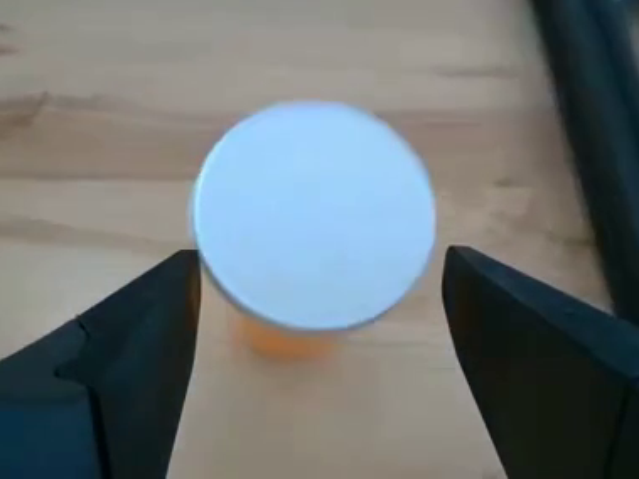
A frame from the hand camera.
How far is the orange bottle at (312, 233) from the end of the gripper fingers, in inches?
0.3 inches.
